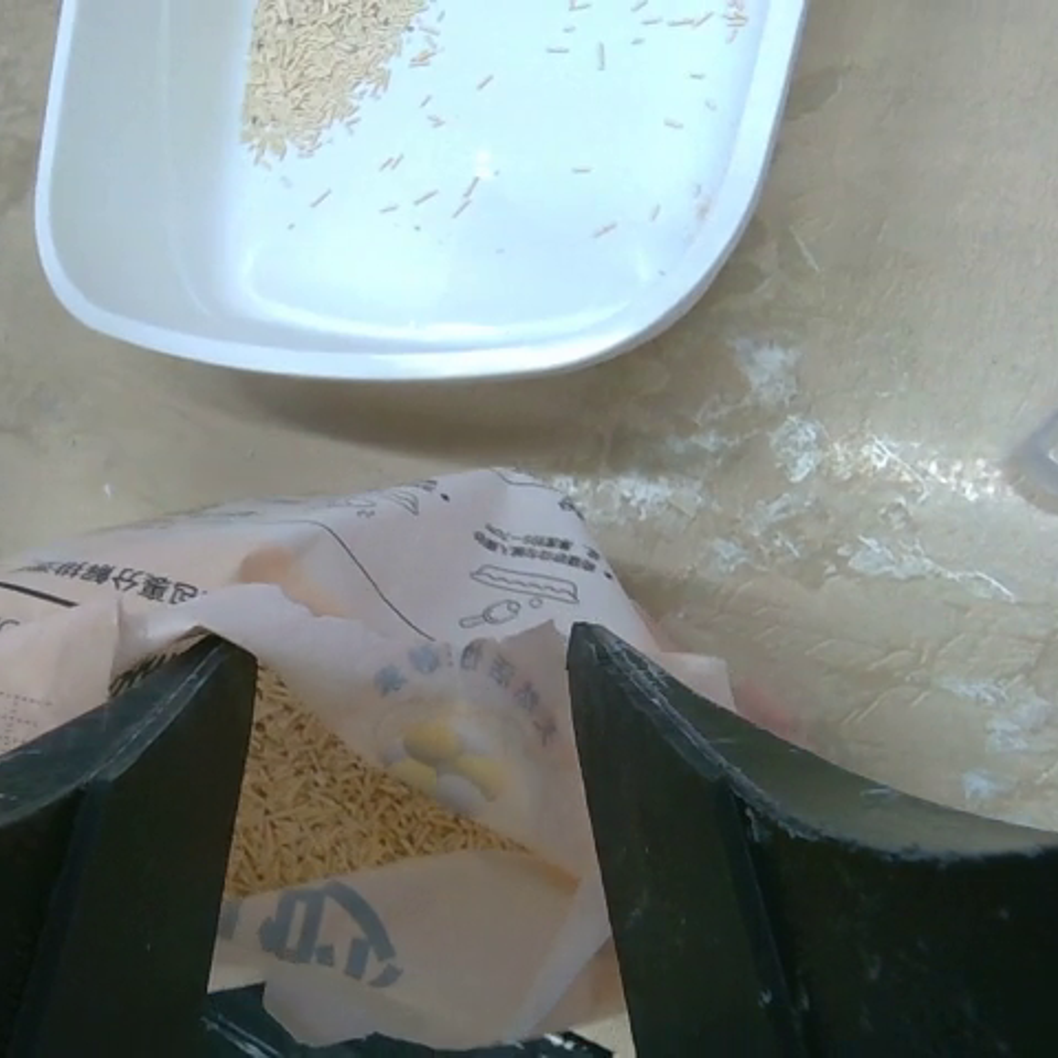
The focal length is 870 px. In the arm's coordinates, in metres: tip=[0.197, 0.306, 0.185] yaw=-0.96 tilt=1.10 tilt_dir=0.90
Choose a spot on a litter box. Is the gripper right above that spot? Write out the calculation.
Litter box: at (536, 188)
Going straight down, the gripper lands at: (410, 646)
Offset right in the image ~ -0.034 m, after correcting for the viewing angle (in raw pixels, the point is right of the landing spot)
Offset up in the image ~ 0.175 m
Image right, in the arm's axes = (cos(yaw), sin(yaw)) = (cos(-0.96), sin(-0.96)) = (0.574, -0.819)
Image up, in the arm's axes = (-sin(yaw), cos(yaw)) = (0.819, 0.574)
Move = offset right * image right + offset up * image up = -0.034 * (0.574, -0.819) + 0.175 * (0.819, 0.574) = (0.124, 0.128) m
Goal = tip + move = (0.197, 0.306) + (0.124, 0.128) = (0.321, 0.434) m
Length of the move = sqrt(0.124**2 + 0.128**2) = 0.178 m
Lined up (within 0.02 m)? 0.178 >= 0.02, so no
